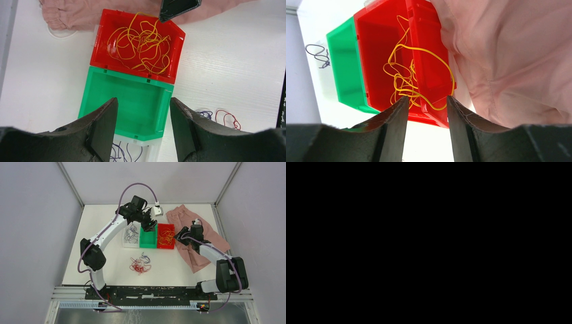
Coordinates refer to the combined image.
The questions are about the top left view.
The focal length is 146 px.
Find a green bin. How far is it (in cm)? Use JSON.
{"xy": [88, 91], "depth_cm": 29.3}
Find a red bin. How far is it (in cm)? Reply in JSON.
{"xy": [101, 43], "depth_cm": 30.1}
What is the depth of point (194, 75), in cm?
35.5
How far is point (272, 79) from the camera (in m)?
0.343
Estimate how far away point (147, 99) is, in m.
0.361
